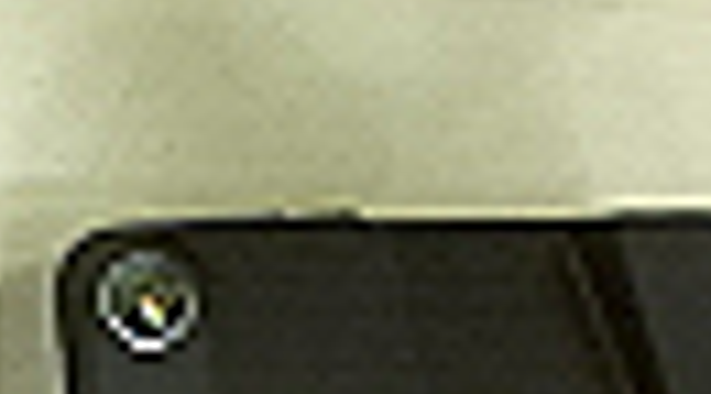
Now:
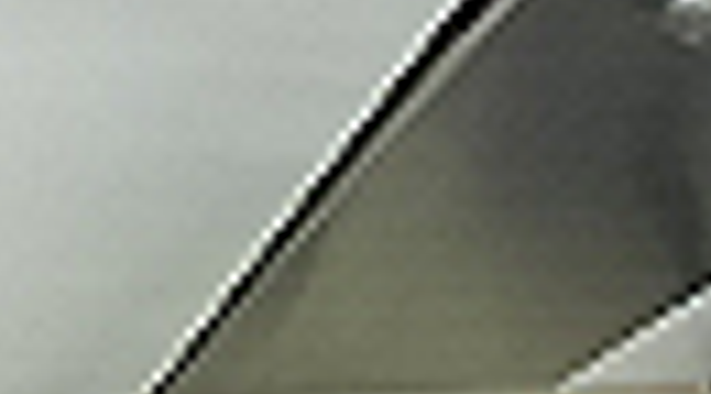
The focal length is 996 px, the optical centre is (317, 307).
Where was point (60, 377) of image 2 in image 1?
out of view
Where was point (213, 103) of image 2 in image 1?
out of view
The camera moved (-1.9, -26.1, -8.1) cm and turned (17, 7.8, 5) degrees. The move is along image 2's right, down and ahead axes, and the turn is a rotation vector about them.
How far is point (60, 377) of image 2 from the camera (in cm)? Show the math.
In image 1: out of view, so can't triangulate
Depth by eye ≈ 96.6 cm
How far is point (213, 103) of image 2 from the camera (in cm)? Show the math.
In image 1: out of view, so can't triangulate
Depth by eye ≈ 64.8 cm
